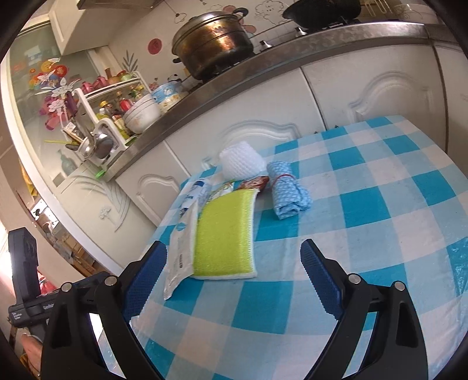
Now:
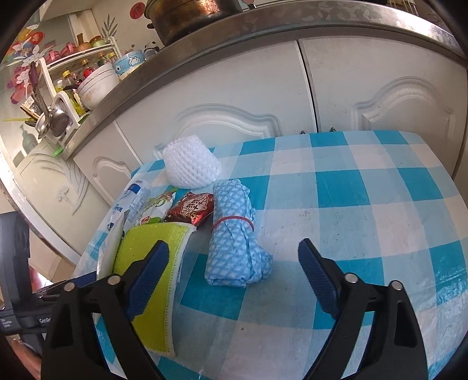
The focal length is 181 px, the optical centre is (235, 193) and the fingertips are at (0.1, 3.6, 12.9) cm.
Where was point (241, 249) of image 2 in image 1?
[293, 187]
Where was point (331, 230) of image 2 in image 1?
[343, 178]
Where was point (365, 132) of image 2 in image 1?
[359, 123]
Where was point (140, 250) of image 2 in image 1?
[222, 209]
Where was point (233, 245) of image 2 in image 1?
[288, 186]
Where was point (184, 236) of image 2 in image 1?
[254, 194]
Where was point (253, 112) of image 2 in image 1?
[279, 123]
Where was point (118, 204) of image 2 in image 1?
[188, 194]
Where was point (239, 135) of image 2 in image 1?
[271, 141]
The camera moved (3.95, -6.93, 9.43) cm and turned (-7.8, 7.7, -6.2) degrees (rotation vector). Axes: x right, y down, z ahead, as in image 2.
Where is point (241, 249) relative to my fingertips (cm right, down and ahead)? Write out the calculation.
Same point in image 1: (293, 187)
Lens distortion: small
With the camera's turn undone = (293, 187) rotated by (7.8, -7.7, 6.2) degrees = (269, 168)
Parallax in y = 168 - 249 = -81 px
Pixels from centre = 168 - 193 = -25 px
Depth = (focal length × move down - pixels from centre × move ahead) / parallax = (181 × (-6.93) - (-25) × 9.43) / (-81) = (-1254.33 - (-235.75)) / (-81) = -1018.58 / (-81) = 12.6 cm
Right of the camera = (x - centre x) × depth / focal length = (241 - 235) × 12.6 / 181 = 0.4 cm
Down from the camera = (y - centre y) × depth / focal length = (249 - 193) × 12.6 / 181 = 3.9 cm
Offset = (right, down, depth) - fingertips = (0.4, 3.9, 12.6) - (0.1, 3.6, 12.9) = (0.3, 0.3, -0.3) cm
If I closed now, would that point be between the fingertips? yes
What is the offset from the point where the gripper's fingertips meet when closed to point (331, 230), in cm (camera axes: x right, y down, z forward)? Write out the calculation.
Same point in image 1: (343, 178)
Lens distortion: too large to triangulate
Depth by eye ≈ 14.2 cm
Right of the camera ≈ 8.5 cm
Down from the camera ≈ 3.2 cm
Offset = (right, down, depth) - fingertips = (8.5, 3.2, 14.2) - (0.1, 3.6, 12.9) = (8.4, -0.4, 1.3) cm
If I closed now, would that point be between the fingertips? no
